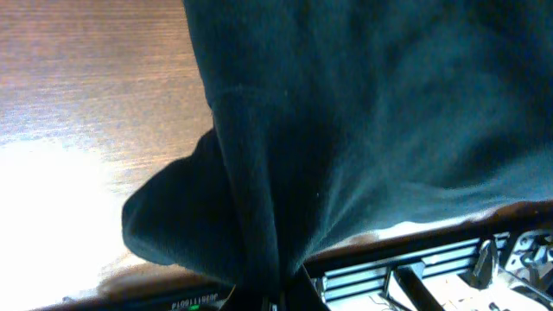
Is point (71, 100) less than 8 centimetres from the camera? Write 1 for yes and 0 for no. 0
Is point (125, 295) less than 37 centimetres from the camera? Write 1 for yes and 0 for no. 1
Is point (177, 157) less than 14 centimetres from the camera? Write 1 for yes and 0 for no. 0
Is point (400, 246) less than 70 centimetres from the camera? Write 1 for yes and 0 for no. 1
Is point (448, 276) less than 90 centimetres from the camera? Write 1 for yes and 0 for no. 1
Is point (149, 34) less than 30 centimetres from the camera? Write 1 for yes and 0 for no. 1
